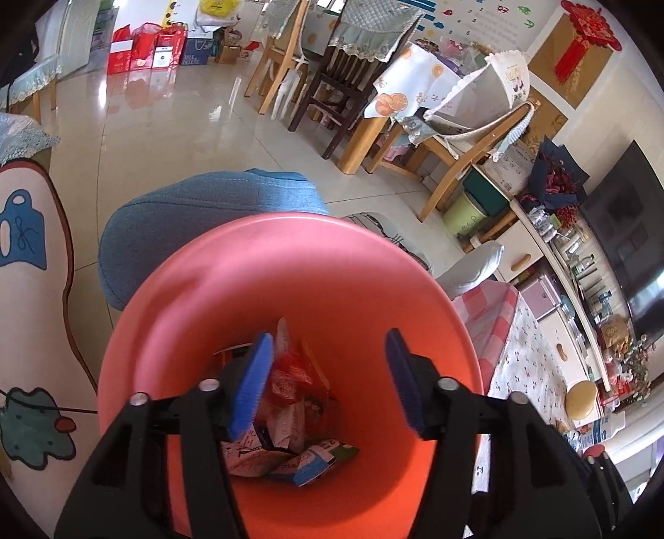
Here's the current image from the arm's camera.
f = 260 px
Is it the case that the spot at (x=242, y=462) lies farther from the camera than the spot at (x=519, y=373)?
(a) No
(b) Yes
a
Please tell me the depth of the blue cushion seen at (x=207, y=214) as seen from the camera.
(a) 18.3 cm
(b) 30.0 cm
a
If I'm looking through this camera, how far away is the pink bin seen at (x=232, y=290)?
(a) 16.1 cm
(b) 8.4 cm
a
